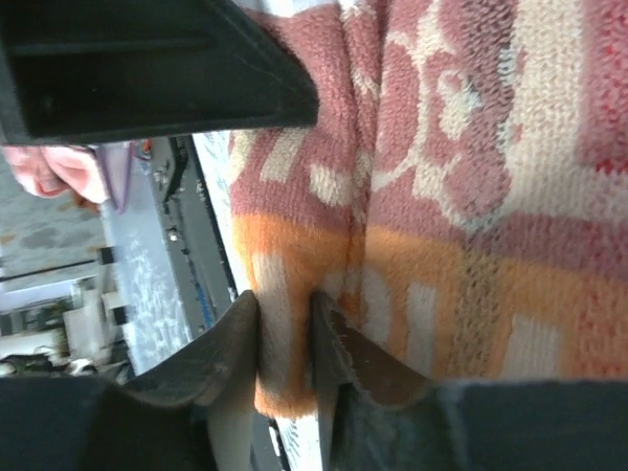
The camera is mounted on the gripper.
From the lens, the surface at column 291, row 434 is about 24.6 centimetres away.
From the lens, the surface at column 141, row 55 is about 12.1 centimetres away.
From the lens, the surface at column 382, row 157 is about 12.5 centimetres away.
